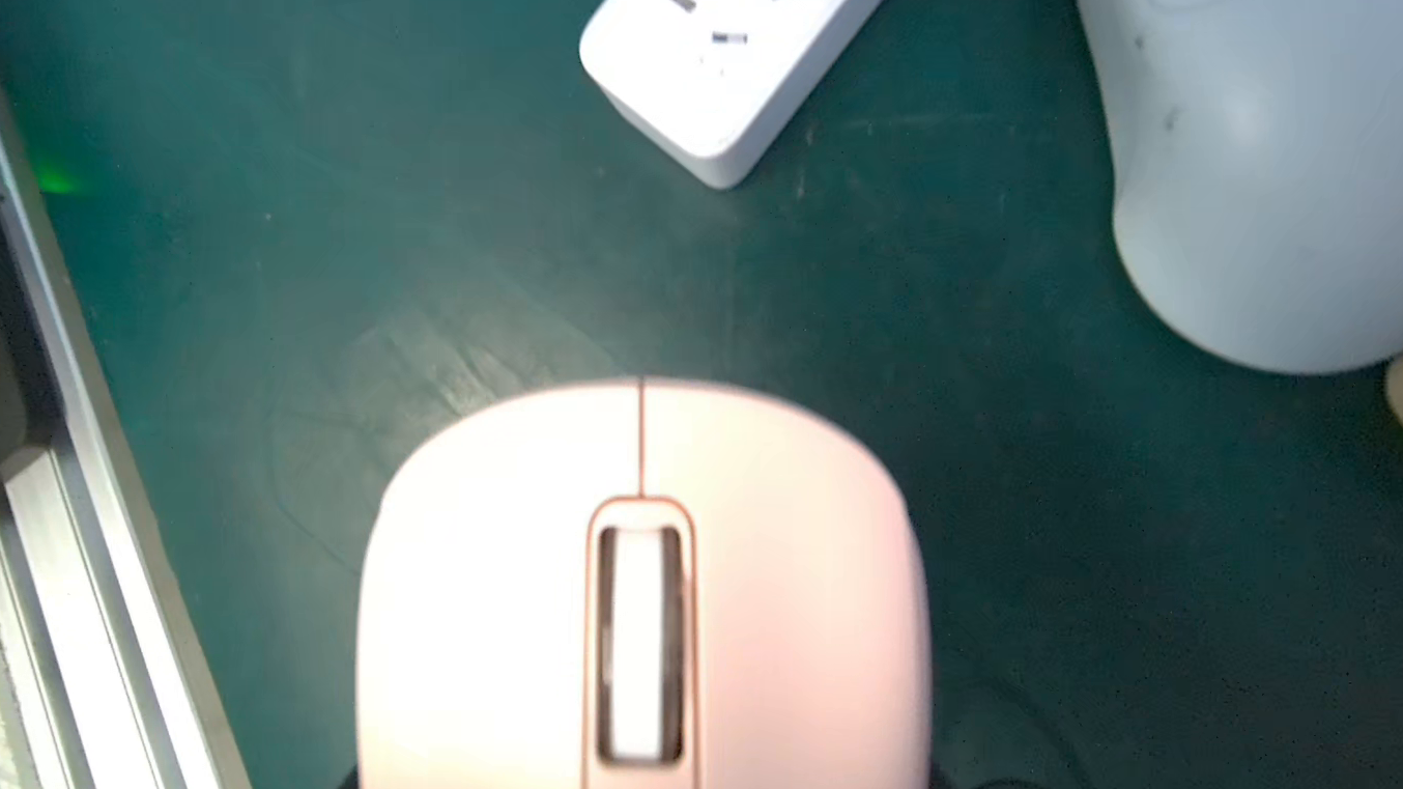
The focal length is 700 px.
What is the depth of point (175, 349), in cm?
21.3
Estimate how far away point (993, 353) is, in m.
0.154
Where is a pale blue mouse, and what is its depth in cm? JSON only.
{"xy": [1312, 104], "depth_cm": 11.9}
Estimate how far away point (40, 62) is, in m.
0.243
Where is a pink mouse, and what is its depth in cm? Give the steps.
Pixel: (493, 643)
Opposite edges: (356, 702), (932, 702)
Apparent size = 932 - 356 = 576 px
True size ~ 5.7 cm
Distance = focal length * true size / apparent size = 700 * 5.7 / 576 = 6.9 cm
